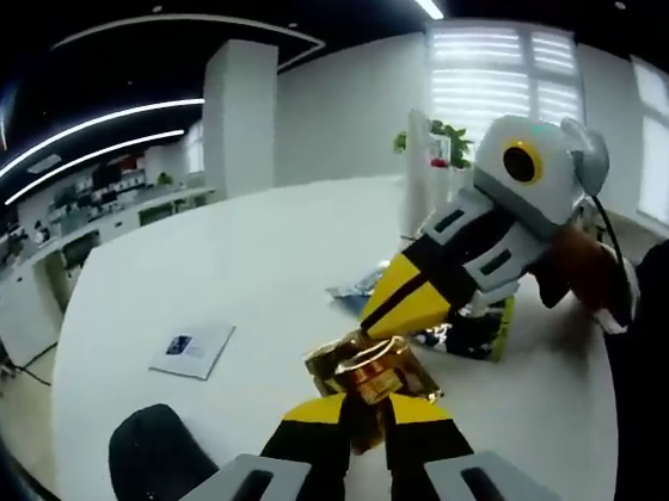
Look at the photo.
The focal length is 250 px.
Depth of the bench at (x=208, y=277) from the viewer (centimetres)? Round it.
29 centimetres.
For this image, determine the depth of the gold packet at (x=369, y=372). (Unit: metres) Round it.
0.11 metres.
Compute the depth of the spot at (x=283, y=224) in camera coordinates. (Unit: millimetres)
501 millimetres.
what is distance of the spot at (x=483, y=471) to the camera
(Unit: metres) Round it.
0.04 metres.
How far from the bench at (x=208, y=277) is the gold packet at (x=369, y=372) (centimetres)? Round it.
25 centimetres.
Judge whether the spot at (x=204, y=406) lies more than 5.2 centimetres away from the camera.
Yep.
